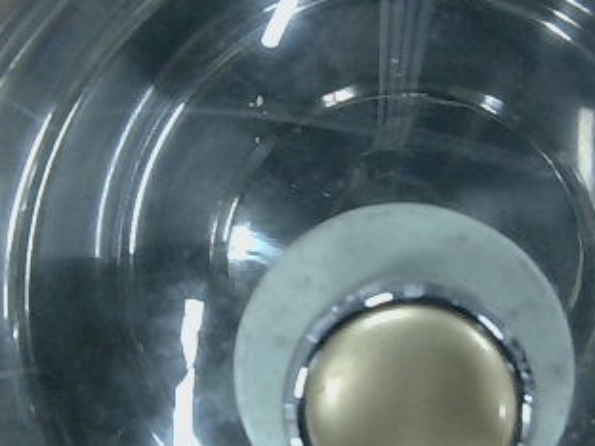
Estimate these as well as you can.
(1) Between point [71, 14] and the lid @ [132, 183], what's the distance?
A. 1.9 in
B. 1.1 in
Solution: A
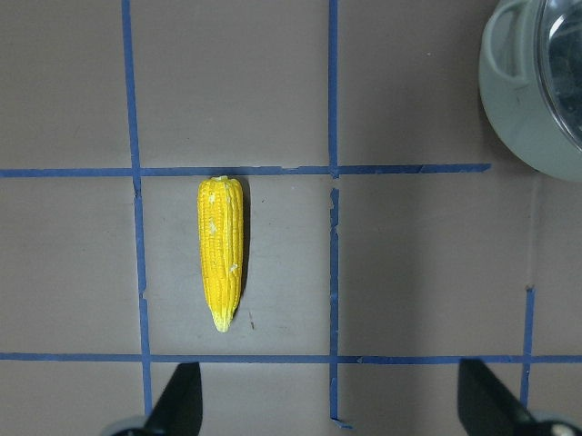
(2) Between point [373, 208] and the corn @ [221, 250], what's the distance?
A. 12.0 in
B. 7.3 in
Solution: B
